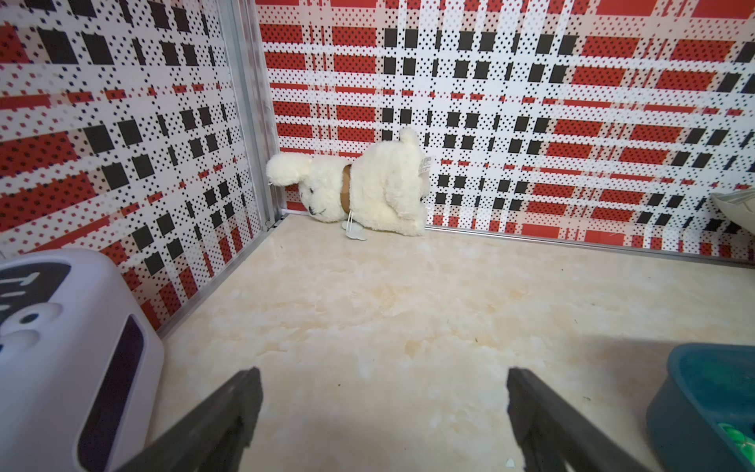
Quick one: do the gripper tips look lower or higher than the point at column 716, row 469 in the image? higher
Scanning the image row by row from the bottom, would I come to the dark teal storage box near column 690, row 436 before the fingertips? yes
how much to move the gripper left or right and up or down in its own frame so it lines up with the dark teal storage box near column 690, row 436 198 mm right, 98 mm down
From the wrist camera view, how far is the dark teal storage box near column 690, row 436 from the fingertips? around 224 mm
